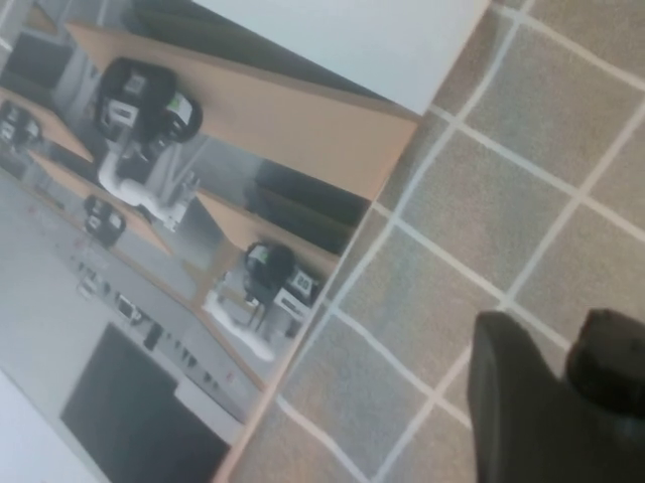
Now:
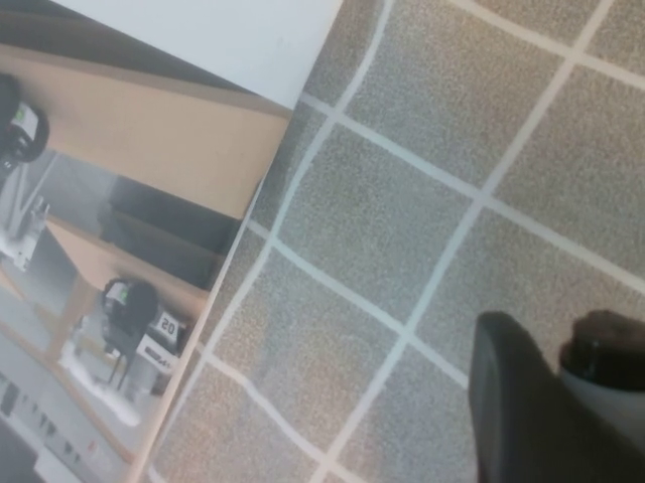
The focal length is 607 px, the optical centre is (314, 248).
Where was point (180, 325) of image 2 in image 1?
[314, 282]
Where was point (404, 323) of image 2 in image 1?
[505, 291]
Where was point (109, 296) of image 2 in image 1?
[251, 256]
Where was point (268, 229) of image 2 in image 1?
[391, 211]
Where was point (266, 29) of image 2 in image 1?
[403, 51]
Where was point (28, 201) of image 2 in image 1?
[180, 176]
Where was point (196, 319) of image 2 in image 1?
[326, 278]
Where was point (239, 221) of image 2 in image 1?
[370, 202]
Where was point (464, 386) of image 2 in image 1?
[556, 342]
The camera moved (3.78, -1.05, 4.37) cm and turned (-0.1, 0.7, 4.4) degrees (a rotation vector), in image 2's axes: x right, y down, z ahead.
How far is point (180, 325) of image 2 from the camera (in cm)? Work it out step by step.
Match in image 1: (314, 282)
Lens distortion: small
With the camera's turn undone = (314, 282) rotated by (0.1, -0.7, -4.4) degrees = (309, 281)
Disparity in x = 309 - 180 = 129 px
Pixels from centre = 309 - 314 = -5 px
Depth = (focal length * move right - pixels from centre * move ahead) / disparity = (607 * 3.78 - (-5) * 4.37) / 129 = (2294.46 - (-21.85)) / 129 = 2316.31 / 129 = 18.0 cm
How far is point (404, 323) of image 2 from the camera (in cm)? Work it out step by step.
Match in image 1: (505, 291)
Lens distortion: small
With the camera's turn undone = (505, 291) rotated by (0.1, -0.7, -4.4) degrees = (500, 275)
Disparity in x = 500 - 404 = 96 px
Pixels from centre = 500 - 314 = 186 px
Depth = (focal length * move right - pixels from centre * move ahead) / disparity = (607 * 3.78 - 186 * 4.37) / 96 = (2294.46 - 812.82) / 96 = 1481.64 / 96 = 15.4 cm
